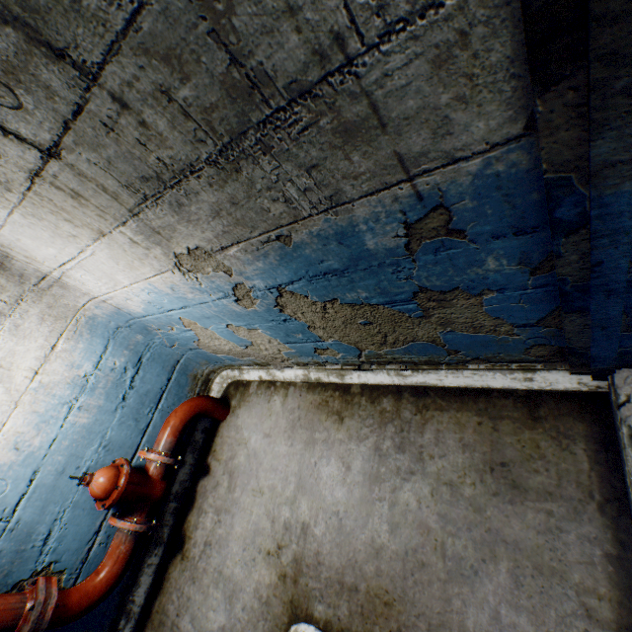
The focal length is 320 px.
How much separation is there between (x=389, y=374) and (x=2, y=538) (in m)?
2.92

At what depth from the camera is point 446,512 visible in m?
1.82

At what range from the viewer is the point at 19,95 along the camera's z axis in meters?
0.95

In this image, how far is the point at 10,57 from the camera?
842 mm

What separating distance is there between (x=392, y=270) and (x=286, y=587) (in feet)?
7.33

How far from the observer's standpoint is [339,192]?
1038 mm

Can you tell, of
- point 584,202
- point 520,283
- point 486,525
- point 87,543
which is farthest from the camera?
point 87,543

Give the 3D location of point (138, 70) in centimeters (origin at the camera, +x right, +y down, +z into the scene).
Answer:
(-46, -64, 83)

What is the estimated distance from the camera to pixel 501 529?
164 centimetres

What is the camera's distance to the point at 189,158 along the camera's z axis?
106cm

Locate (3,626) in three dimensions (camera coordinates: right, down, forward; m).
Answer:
(-1.91, 1.90, 1.93)

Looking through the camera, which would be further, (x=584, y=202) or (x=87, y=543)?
(x=87, y=543)

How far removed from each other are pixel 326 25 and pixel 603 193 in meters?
0.76

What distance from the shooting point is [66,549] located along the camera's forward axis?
7.98ft

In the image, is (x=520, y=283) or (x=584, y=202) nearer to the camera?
(x=584, y=202)

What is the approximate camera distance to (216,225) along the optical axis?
1.34 meters

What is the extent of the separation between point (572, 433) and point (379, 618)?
146 centimetres

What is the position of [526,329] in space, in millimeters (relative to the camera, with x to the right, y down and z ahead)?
(990, 63, 1483)

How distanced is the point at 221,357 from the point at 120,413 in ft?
3.22

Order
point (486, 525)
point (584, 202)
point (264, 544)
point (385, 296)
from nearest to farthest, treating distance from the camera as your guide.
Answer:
point (584, 202)
point (385, 296)
point (486, 525)
point (264, 544)

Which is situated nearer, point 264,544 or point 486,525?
point 486,525

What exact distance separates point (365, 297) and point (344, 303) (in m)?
0.14

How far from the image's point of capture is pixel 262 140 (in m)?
0.94
